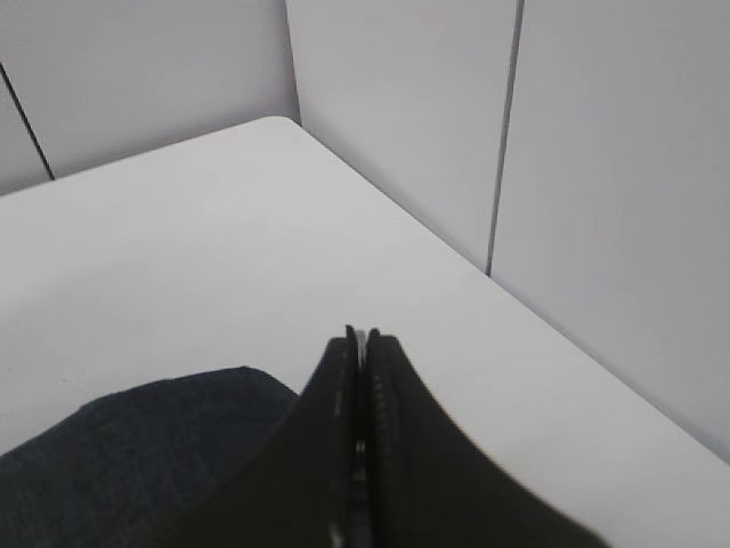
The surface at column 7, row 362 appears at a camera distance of 43.8 cm.
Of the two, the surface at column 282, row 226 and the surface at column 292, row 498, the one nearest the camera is the surface at column 292, row 498.
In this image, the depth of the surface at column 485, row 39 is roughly 37.9 cm.
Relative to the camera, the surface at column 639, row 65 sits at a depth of 28.8 cm.
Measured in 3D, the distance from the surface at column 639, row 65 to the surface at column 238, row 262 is 35.5 cm.
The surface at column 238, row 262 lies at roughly 51.1 cm from the camera.
